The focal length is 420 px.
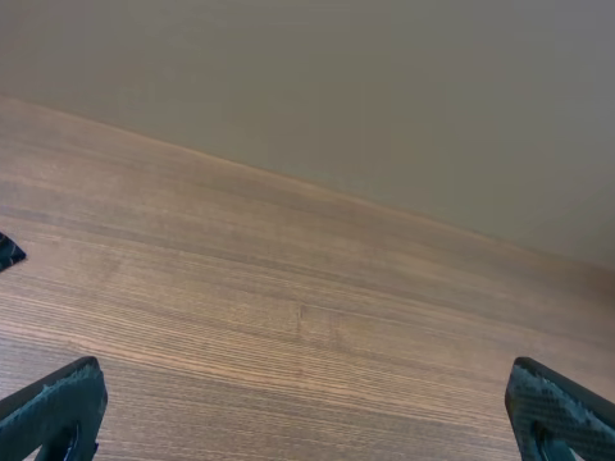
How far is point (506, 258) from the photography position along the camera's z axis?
0.64 metres

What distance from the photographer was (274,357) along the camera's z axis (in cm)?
32.3

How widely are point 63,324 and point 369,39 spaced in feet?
1.50

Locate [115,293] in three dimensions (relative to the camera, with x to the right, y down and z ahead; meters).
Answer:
(-0.150, 0.050, 0.324)

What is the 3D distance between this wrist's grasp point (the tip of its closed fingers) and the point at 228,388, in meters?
0.21

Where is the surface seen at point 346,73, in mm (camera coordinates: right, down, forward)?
(51, -205, 543)

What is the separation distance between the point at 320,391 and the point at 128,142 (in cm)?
41.5

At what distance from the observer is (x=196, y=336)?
315 mm

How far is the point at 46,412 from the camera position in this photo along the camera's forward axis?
7.5 centimetres

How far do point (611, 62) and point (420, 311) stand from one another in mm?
432

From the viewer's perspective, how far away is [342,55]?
0.53 m

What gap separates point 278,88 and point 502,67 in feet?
0.97

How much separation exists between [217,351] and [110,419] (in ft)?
0.28

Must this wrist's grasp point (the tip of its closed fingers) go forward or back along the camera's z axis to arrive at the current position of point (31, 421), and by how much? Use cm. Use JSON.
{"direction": "back", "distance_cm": 2.4}

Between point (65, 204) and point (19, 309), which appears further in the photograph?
point (65, 204)

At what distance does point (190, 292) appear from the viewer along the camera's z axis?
35.3 centimetres

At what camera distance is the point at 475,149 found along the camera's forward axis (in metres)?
0.61

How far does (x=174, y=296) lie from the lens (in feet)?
1.12

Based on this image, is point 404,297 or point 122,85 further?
point 122,85

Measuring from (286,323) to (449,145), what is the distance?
0.39m

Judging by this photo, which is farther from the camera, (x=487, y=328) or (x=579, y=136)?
(x=579, y=136)

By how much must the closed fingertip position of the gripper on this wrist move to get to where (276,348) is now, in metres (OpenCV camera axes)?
(-0.024, 0.060, 0.236)

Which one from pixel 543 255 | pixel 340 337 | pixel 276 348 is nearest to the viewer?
pixel 276 348

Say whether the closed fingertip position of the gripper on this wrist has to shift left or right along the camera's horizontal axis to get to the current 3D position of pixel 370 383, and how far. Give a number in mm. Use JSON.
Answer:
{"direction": "right", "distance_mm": 51}

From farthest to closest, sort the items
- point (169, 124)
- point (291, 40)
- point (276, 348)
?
point (169, 124) > point (291, 40) > point (276, 348)

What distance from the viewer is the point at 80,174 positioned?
17.57 inches

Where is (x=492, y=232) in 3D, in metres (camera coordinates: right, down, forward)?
(0.308, 0.003, 0.689)
